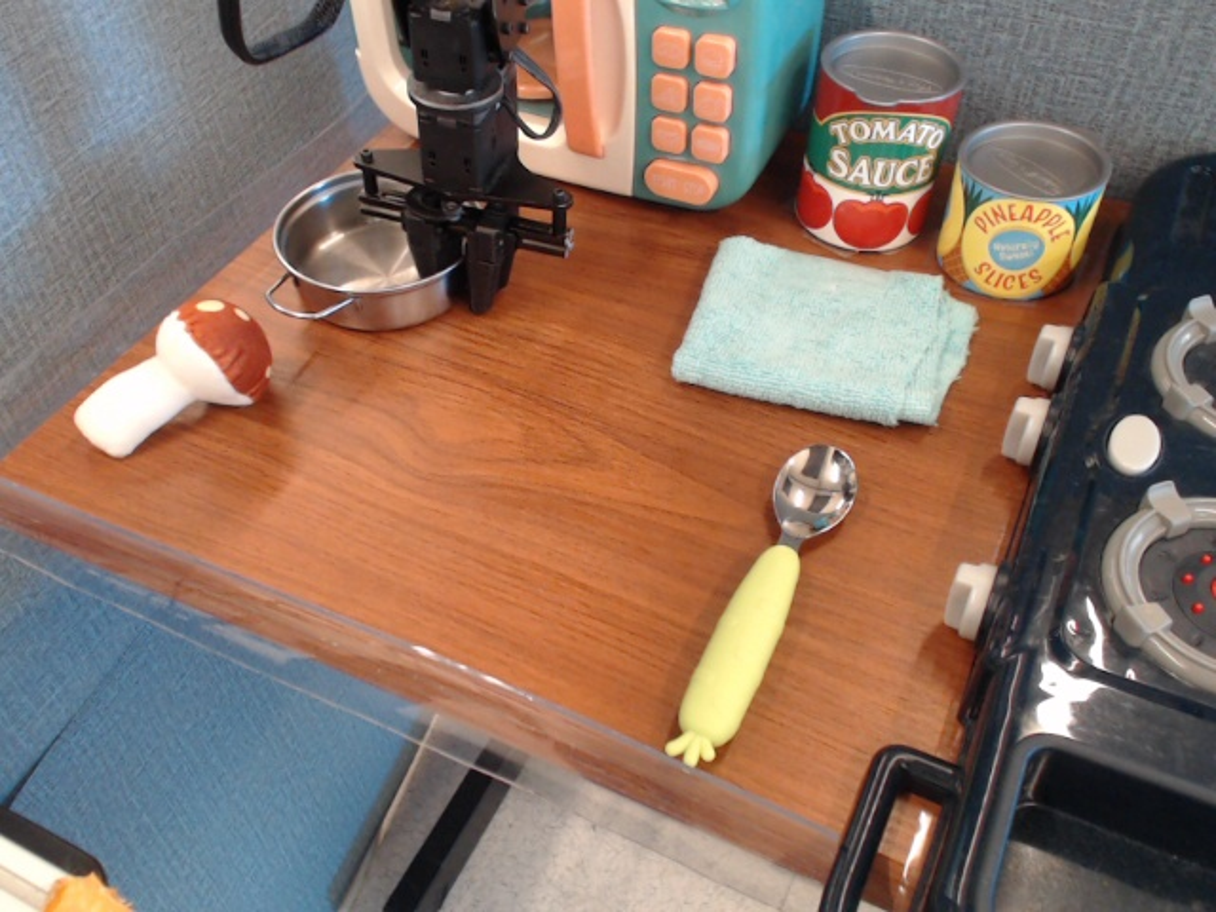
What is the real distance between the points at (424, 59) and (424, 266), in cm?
10.5
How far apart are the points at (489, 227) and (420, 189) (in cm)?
3.9
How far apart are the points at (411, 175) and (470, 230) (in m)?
0.036
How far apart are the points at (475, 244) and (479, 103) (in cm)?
6.9
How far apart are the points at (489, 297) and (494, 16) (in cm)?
13.6
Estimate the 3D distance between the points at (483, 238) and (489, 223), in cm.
0.7
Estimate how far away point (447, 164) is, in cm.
49.8
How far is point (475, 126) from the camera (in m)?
0.481
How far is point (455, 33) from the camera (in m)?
0.453
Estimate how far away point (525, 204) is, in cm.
50.5
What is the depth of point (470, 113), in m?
0.471
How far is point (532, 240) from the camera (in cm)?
52.2
